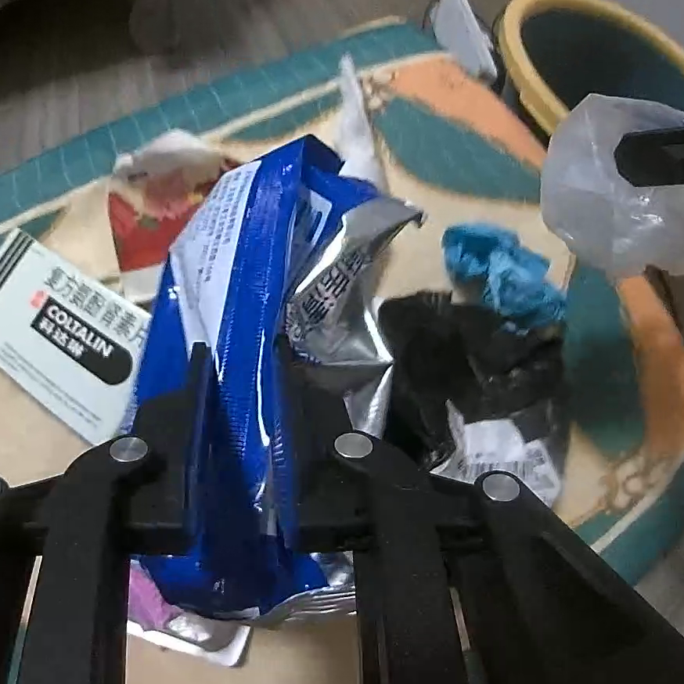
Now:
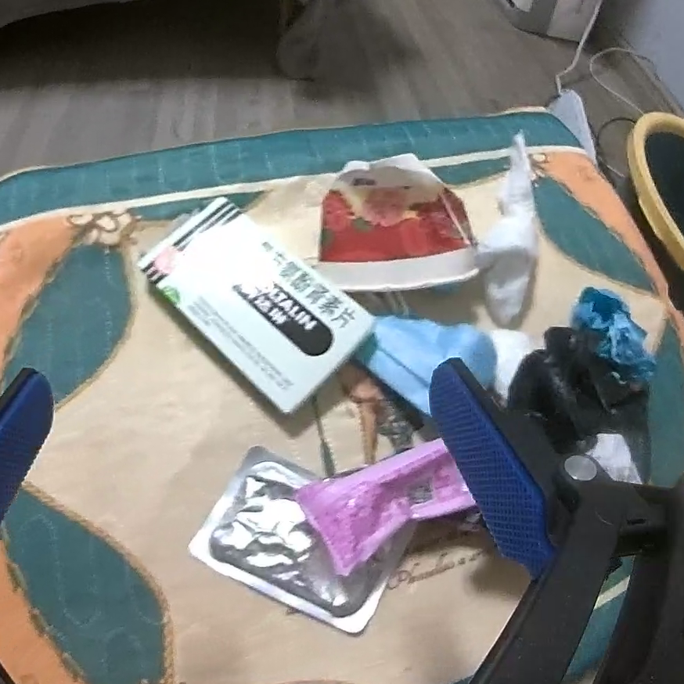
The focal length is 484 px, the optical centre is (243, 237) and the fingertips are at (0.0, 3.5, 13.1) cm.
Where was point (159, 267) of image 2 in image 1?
out of view
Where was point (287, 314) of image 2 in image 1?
[84, 343]
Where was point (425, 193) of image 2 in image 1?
[202, 171]
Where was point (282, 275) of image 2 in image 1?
[74, 301]
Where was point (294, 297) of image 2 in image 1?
[88, 323]
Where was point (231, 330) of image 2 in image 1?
[36, 373]
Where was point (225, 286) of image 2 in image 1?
[25, 325]
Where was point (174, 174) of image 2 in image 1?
out of view
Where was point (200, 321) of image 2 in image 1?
[10, 368]
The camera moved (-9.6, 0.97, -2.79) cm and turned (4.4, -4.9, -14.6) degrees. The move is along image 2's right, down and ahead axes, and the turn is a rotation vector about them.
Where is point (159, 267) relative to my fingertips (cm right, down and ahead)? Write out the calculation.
Match in image 1: out of view, so can't triangulate
Estimated depth ≈ 28.0 cm
Right of the camera ≈ -5.0 cm
Down from the camera ≈ 1.8 cm
From the fingertips = (right, down, depth) - fingertips = (-5.0, 1.8, 28.0) - (0.0, 3.5, 13.1) = (-5.0, -1.7, 14.9) cm
Would closing now pinch that exact spot? no
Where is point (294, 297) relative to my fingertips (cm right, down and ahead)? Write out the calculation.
Match in image 1: (88, 323)
Lens distortion: small
Without the rotation = (88, 323) rotated by (-4.4, 4.9, 14.6) degrees = (109, 322)
Shift in x = 109 - 294 = -185 px
Pixels from centre = 109 - 243 = -134 px
Depth = (focal length × move right - pixels from centre × move ahead) / shift = (484 × (-9.6) - (-134) × (-2.79)) / (-185) = (-4646.4 - 373.86) / (-185) = -5020.26 / (-185) = 27.1 cm
Right of the camera = (x - centre x) × depth / focal length = (294 - 243) × 27.1 / 484 = 2.9 cm
Down from the camera = (y - centre y) × depth / focal length = (297 - 237) × 27.1 / 484 = 3.4 cm
From the fingertips = (right, down, depth) - fingertips = (2.9, 3.4, 27.1) - (0.0, 3.5, 13.1) = (2.9, -0.1, 14.0) cm
Would closing now pinch that exact spot? no
